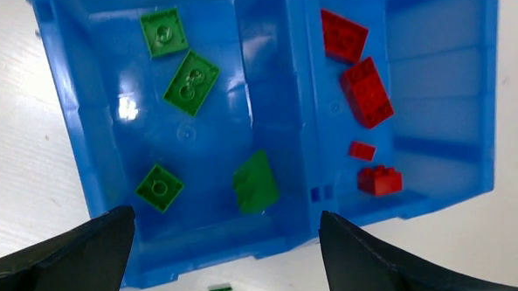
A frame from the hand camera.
(1) Suppose the image is cut down the middle and the two halves trade places. Would the red lego at pixel <362, 83> then sit in the right-hand half?
Solution: no
(2) Bucketing x into two bins where bin 0 is the left half, which does the green brick at pixel <163, 31> fall in, column 0 or column 1?
Solution: column 0
(3) If the red lego at pixel <362, 83> were moved to the opposite side of the gripper, would it then be to the right of the gripper from the camera's view?
Solution: no
(4) Where, right or left, would the green brick at pixel <163, 31> be in a top-bottom flipped copy of the picture?
Solution: left
